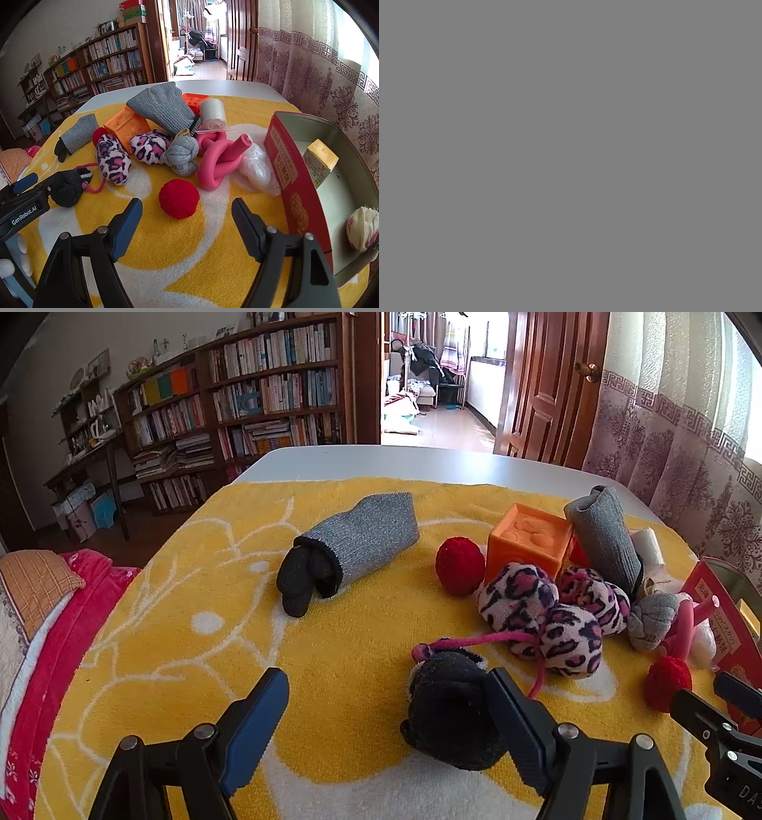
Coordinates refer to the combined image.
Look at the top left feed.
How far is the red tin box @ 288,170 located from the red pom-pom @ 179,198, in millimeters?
approx 130 mm
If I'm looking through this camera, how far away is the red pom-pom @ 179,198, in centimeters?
Approximately 13.1 cm.
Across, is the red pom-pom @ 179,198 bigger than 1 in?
Yes
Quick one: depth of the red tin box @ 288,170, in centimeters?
Estimated at 14.3 cm.
